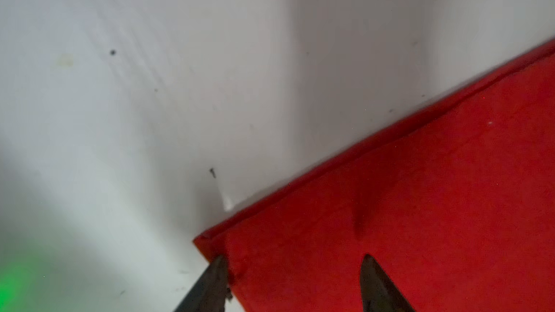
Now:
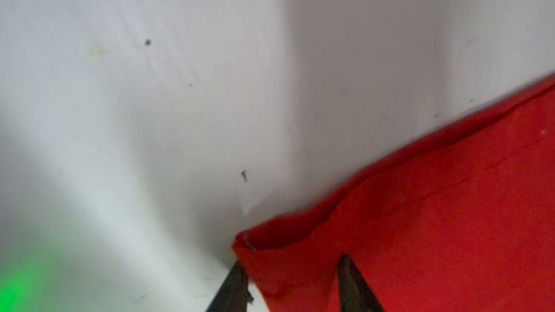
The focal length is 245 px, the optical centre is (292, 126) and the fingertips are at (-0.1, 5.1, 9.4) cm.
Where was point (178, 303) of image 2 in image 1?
[157, 296]
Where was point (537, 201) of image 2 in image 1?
[494, 187]
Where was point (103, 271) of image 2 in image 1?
[84, 269]
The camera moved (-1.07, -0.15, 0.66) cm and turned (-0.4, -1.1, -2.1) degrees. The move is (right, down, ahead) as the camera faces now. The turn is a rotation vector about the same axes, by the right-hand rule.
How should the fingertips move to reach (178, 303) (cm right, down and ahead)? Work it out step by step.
Match in image 1: (157, 296)
Lens distortion: small
With the camera's turn undone = (157, 296) rotated by (0.4, 1.1, 2.1) degrees = (158, 287)
Shift in x = 158 - 178 = -20 px
Pixels from centre = 158 - 292 = -134 px
Depth = (focal length × move right - pixels from centre × move ahead) / shift = (245 × (-1.07) - (-134) × 0.66) / (-20) = (-262.15 - (-88.44)) / (-20) = -173.71 / (-20) = 8.7 cm
Right of the camera ≈ -4.0 cm
Down from the camera ≈ 5.9 cm
From the fingertips = (right, down, depth) - fingertips = (-4.0, 5.9, 8.7) - (-0.1, 5.1, 9.4) = (-3.9, 0.8, -0.7) cm
Is that point where the fingertips would close? maybe
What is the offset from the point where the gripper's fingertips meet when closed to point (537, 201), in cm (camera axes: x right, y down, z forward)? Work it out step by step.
Match in image 1: (494, 187)
Lens distortion: small
With the camera's turn undone = (494, 187) rotated by (0.4, 1.1, 2.1) degrees = (499, 194)
Shift in x = 499 - 537 = -38 px
Pixels from centre = 499 - 292 = 207 px
Depth = (focal length × move right - pixels from centre × move ahead) / shift = (245 × (-1.07) - 207 × 0.66) / (-38) = (-262.15 - 136.62) / (-38) = -398.77 / (-38) = 10.5 cm
Right of the camera ≈ 10.6 cm
Down from the camera ≈ 3.0 cm
From the fingertips = (right, down, depth) - fingertips = (10.6, 3.0, 10.5) - (-0.1, 5.1, 9.4) = (10.7, -2.1, 1.1) cm
Is that point where the fingertips would close? no
